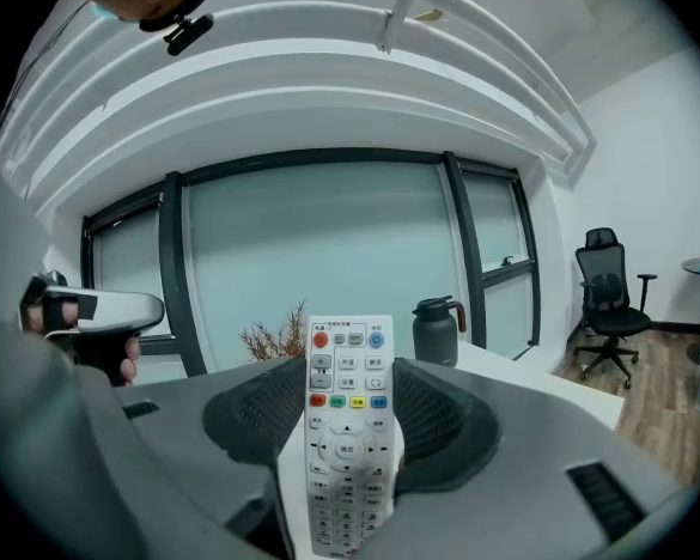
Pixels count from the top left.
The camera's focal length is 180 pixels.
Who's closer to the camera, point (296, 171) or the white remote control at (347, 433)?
the white remote control at (347, 433)
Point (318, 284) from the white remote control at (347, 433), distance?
around 84.4 cm
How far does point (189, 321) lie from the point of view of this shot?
around 74.0 cm
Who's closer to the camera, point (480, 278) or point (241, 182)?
point (241, 182)
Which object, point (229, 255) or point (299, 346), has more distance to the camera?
point (229, 255)
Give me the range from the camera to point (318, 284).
around 90.9 cm
